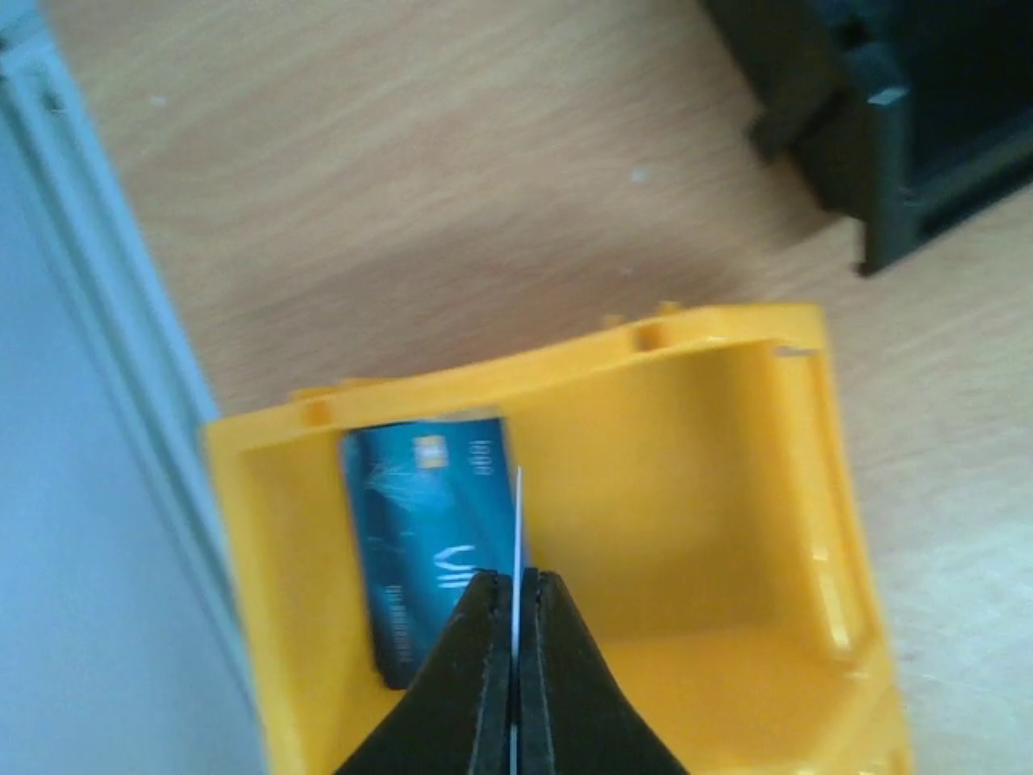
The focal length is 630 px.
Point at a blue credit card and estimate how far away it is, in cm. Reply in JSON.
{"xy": [428, 483], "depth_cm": 21.6}
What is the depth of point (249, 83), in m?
0.25
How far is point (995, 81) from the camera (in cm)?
20.3
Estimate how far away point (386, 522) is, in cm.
22.0
